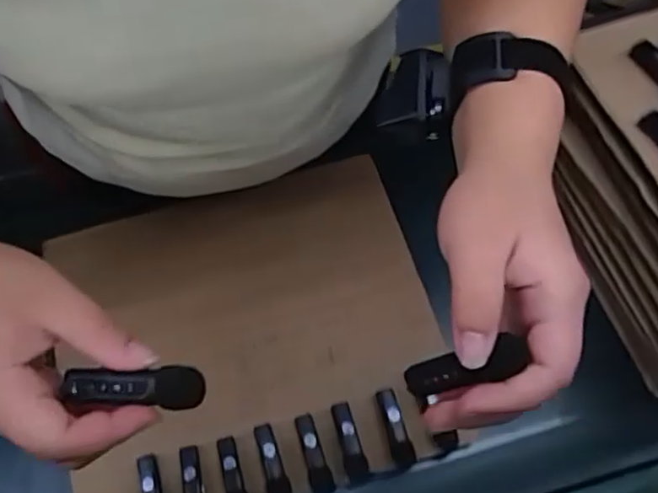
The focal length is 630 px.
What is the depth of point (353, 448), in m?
0.54
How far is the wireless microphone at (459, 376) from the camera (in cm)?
29.5
